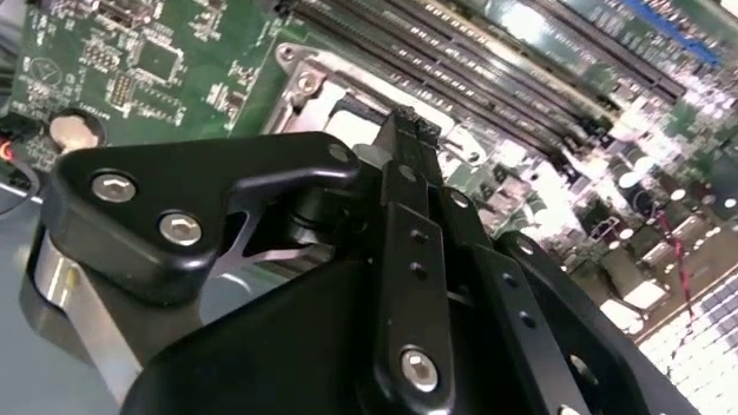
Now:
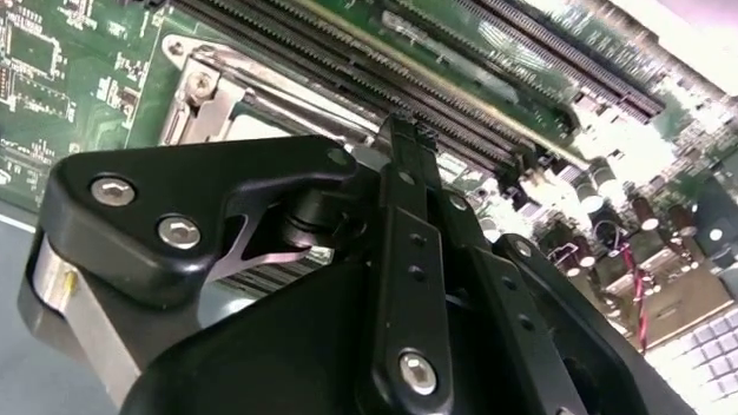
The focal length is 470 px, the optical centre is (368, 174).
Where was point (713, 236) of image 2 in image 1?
[728, 204]
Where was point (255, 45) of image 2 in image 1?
[358, 49]
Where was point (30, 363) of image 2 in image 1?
hidden
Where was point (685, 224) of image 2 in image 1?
[706, 194]
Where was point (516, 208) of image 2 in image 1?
[571, 182]
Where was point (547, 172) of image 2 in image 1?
[596, 150]
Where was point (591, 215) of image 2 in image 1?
[628, 189]
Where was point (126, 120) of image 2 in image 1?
[229, 122]
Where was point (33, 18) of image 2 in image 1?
[165, 32]
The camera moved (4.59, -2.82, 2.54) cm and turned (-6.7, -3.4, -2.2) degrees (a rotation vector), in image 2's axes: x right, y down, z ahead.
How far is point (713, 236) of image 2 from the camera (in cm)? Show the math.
In image 1: (728, 204)
Lens distortion: small
Without the rotation = (728, 204) rotated by (6.7, 3.4, 2.2) degrees = (773, 164)
Shift in y = 164 − 236 = -72 px
Pixels from centre = 164 − 174 = -10 px
Depth = (focal length × move down − pixels from centre × move ahead) / shift = (470 × (-2.82) − (-10) × 2.54) / (-72) = (-1325.4 − (-25.4)) / (-72) = -1300 / (-72) = 18.1 cm
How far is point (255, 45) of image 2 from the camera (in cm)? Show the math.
In image 1: (358, 49)
Lens distortion: small
Without the rotation = (358, 49) rotated by (6.7, 3.4, 2.2) degrees = (392, -12)
Shift in x = 392 − 255 = 137 px
Pixels from centre = 392 − 368 = 24 px
Depth = (focal length × move right − pixels from centre × move ahead) / shift = (470 × 4.59 − 24 × 2.54) / 137 = (2157.3 − 60.96) / 137 = 2096.34 / 137 = 15.3 cm
